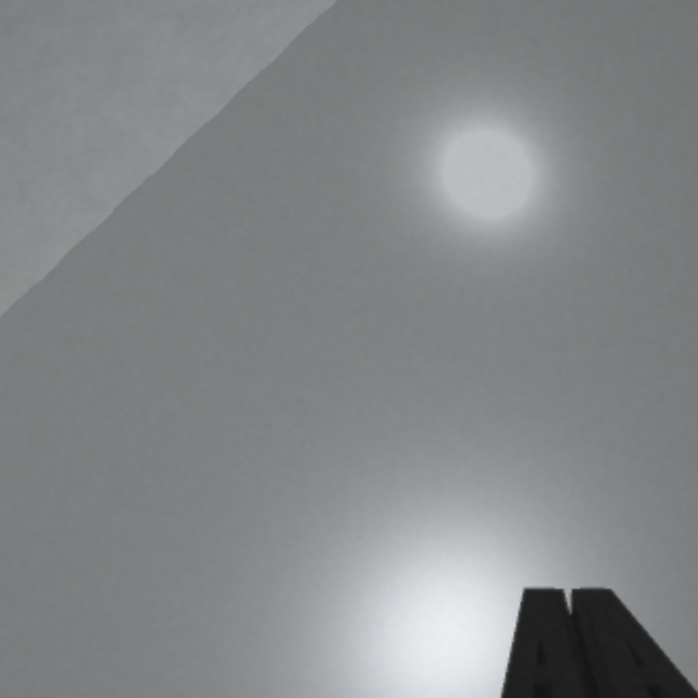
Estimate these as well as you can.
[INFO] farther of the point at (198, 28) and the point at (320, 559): point at (198, 28)
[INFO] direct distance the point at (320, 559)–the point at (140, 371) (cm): 9.6
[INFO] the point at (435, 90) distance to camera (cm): 25.6
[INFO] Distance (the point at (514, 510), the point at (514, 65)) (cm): 13.8
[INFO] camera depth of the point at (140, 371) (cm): 30.2
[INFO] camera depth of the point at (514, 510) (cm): 23.8
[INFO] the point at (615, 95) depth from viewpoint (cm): 22.9
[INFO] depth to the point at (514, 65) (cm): 24.4
